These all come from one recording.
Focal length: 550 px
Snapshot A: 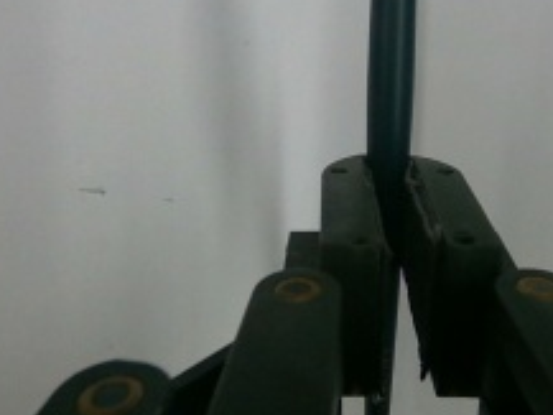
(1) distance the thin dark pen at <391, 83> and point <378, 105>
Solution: 4 mm
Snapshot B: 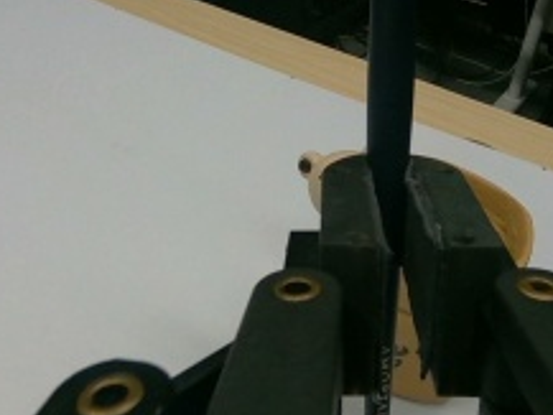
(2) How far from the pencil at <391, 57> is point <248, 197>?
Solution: 251 mm
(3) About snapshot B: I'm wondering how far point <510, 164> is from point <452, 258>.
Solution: 314 mm
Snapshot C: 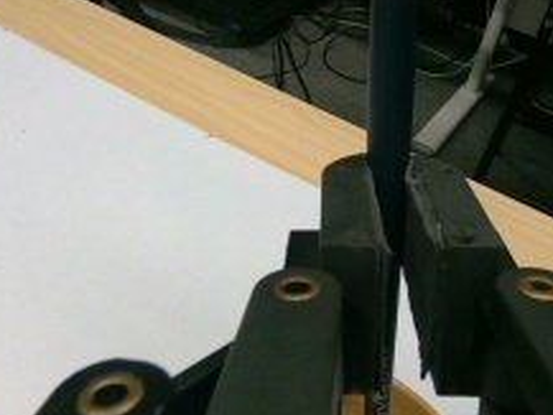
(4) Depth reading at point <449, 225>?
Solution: 74 mm
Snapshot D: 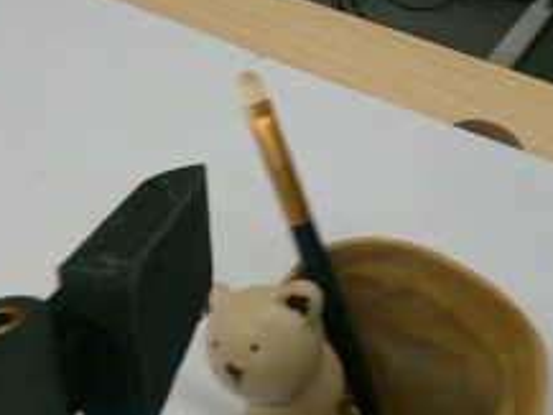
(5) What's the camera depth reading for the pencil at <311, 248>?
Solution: 127 mm
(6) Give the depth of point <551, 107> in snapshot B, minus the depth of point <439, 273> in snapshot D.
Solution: 843 mm
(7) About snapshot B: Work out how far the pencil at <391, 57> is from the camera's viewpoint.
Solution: 77 mm
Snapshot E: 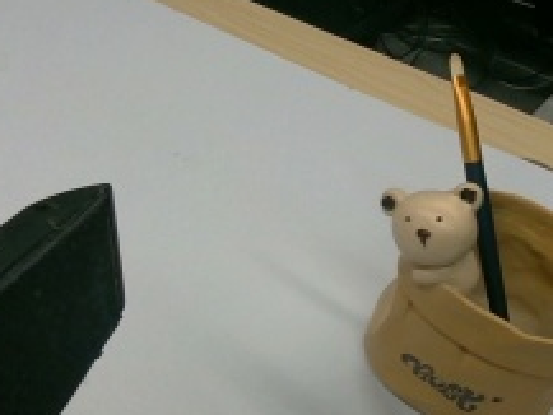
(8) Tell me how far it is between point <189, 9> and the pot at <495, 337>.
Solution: 485 mm
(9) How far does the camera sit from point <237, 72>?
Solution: 433 mm
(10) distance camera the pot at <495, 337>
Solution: 175 mm
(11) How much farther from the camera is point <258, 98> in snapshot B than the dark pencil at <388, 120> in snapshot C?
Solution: 326 mm
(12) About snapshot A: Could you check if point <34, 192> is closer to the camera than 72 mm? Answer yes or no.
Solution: no
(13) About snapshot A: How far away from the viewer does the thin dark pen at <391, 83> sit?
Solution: 79 mm
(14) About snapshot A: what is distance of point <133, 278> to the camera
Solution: 155 mm
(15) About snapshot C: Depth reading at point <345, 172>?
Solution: 89 mm
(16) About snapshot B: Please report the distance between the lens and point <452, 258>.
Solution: 69 mm
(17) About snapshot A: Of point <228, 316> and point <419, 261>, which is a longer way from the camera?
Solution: point <228, 316>
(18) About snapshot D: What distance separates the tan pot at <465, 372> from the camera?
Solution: 177 mm
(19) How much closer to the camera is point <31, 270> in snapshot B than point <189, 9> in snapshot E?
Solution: 279 mm
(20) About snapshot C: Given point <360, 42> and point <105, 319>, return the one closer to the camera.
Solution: point <105, 319>
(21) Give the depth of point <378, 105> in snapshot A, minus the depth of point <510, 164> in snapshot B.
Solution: -270 mm
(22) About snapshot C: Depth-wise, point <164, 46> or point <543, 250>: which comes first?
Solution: point <543, 250>
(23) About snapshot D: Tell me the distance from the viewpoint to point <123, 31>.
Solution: 384 mm
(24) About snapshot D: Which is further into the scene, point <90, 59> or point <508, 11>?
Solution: point <508, 11>
